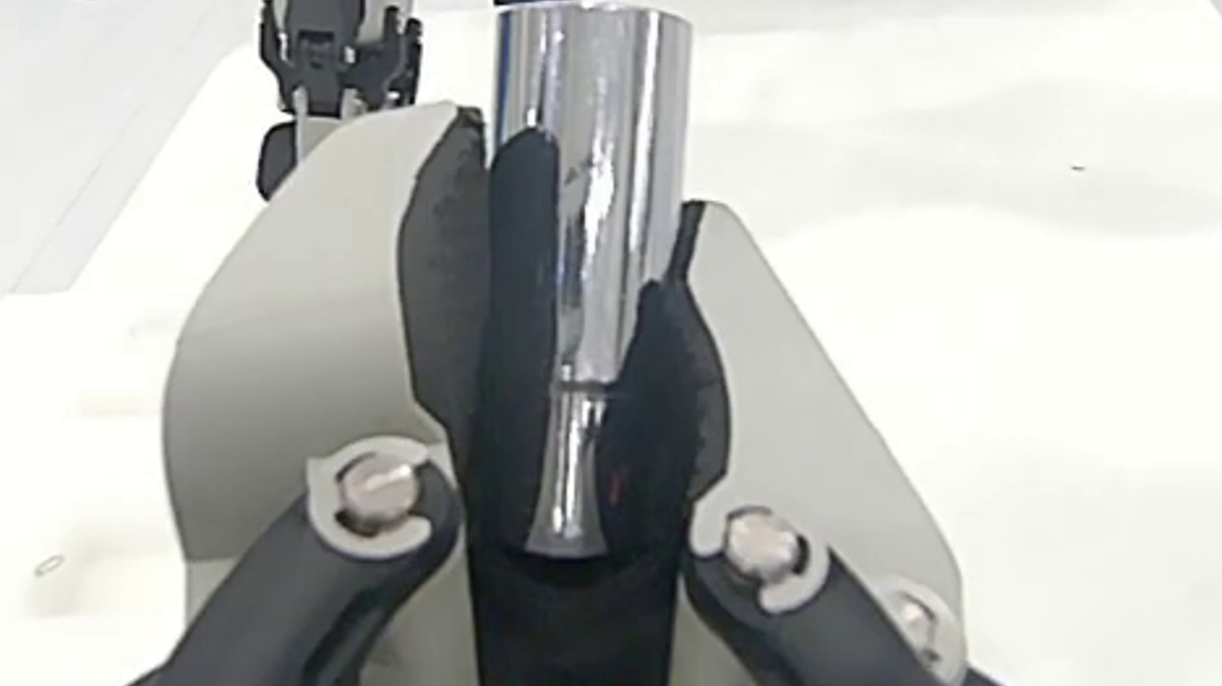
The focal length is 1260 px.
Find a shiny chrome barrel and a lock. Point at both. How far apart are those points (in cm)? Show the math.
Shiny chrome barrel: at (591, 243), depth ≈ 12.1 cm
Lock: at (599, 136), depth ≈ 12.5 cm
Gap in the image plane ≈ 1.1 cm
Depth gap = 12.5 − 12.1 = 0.4 cm
Distance = √(gap in the image plane² + depth gap²) = √(1.1² + 0.4²) = 1.2 cm
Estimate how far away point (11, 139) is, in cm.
205.9
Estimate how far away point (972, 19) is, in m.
0.713
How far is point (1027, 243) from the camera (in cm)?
54.1
